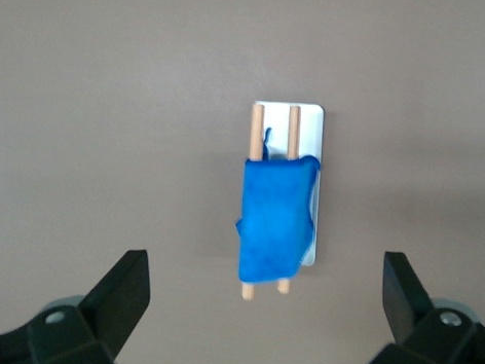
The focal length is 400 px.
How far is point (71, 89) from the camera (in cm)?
64.2
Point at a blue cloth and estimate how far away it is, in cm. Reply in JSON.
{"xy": [274, 226], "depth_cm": 48.7}
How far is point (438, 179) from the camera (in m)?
0.570
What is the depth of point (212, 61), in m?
0.609
